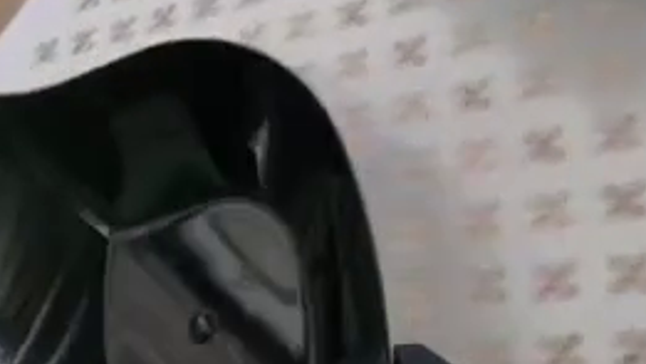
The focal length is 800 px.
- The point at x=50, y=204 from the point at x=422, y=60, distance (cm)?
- 7.2 cm
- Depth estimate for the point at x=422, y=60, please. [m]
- 0.151 m
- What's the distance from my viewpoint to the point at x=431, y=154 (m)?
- 0.142 m
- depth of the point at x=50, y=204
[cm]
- 14.0 cm
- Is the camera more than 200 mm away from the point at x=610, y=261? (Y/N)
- N
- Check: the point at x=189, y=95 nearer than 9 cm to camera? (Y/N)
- N
